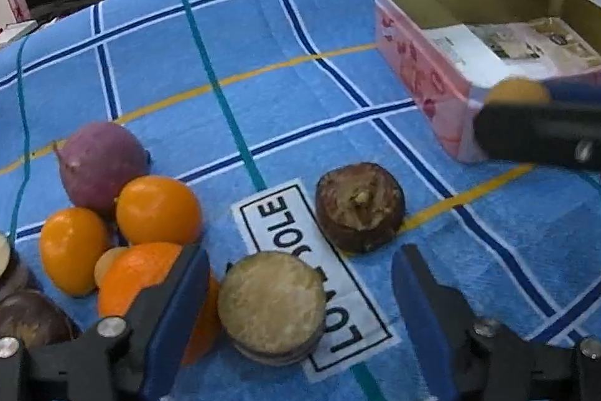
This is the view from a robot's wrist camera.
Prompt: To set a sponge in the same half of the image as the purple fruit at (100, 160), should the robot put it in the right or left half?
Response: left

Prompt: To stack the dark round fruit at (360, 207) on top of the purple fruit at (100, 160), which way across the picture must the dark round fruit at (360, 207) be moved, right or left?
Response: left

